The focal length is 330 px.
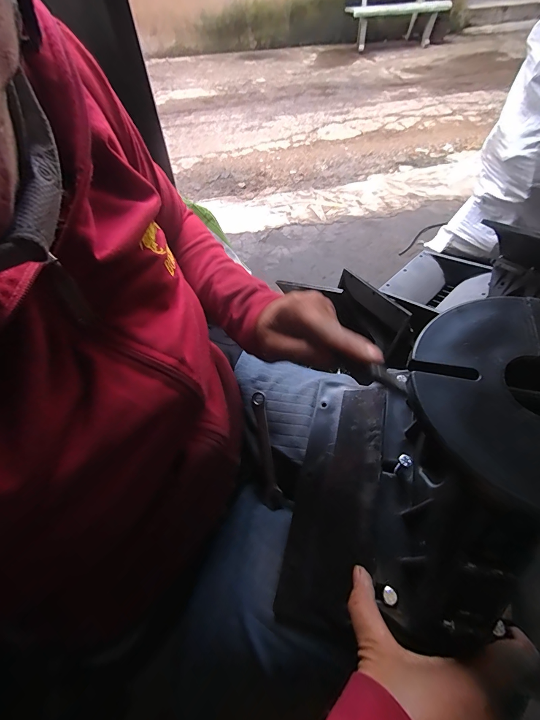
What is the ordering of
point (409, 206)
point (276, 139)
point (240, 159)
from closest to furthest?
point (409, 206) → point (240, 159) → point (276, 139)

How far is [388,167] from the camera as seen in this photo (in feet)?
6.817

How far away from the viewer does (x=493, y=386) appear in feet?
0.516

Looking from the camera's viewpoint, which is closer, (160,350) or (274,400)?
(160,350)

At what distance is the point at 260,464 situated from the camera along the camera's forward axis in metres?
0.397

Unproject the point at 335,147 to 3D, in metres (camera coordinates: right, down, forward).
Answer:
(0.467, -1.526, 2.386)

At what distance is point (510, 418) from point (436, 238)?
1.419 metres

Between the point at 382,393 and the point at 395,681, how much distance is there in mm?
242

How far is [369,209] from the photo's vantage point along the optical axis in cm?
156.1

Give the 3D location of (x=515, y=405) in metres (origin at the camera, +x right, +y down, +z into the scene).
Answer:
(0.111, 0.021, 0.151)

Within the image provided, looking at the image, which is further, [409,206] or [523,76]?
[409,206]

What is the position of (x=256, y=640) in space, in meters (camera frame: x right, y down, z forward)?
(-0.012, 0.245, 0.291)

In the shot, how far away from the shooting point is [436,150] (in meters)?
2.207

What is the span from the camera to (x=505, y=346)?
0.169 meters

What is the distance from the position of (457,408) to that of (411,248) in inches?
54.21

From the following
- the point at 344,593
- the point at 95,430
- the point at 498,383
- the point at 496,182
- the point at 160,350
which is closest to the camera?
the point at 498,383

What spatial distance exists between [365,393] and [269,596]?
0.733 ft

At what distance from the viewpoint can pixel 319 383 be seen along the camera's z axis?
0.423 m

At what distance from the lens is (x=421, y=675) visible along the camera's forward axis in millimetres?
183

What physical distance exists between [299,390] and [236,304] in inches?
5.97

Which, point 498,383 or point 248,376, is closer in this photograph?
point 498,383

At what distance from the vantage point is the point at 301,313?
0.267 metres

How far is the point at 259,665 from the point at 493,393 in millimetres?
306
